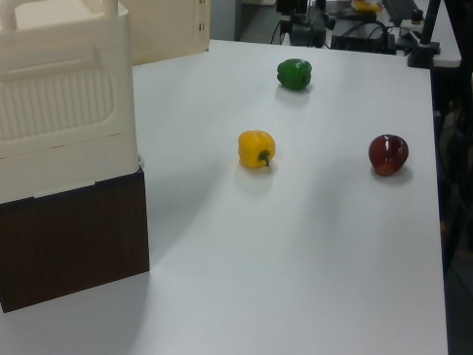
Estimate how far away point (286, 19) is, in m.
1.086
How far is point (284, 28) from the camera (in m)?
1.098
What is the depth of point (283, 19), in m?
1.087
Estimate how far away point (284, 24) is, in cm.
109.3
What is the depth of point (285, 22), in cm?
109.0
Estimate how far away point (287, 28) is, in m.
1.095
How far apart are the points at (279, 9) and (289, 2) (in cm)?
2.2
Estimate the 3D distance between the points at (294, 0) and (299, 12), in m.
0.106
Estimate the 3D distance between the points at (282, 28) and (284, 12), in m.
0.044
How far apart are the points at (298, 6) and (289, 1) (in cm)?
12.9
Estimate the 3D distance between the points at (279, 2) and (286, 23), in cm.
4.9
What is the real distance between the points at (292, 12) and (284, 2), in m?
0.025
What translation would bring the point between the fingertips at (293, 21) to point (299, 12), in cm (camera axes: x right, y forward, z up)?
2.0, 2.8, 2.8
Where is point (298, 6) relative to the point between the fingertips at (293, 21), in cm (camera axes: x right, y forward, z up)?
1.6, 2.2, 3.7
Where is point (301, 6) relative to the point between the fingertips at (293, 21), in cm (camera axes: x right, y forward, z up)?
2.1, 2.0, 3.6
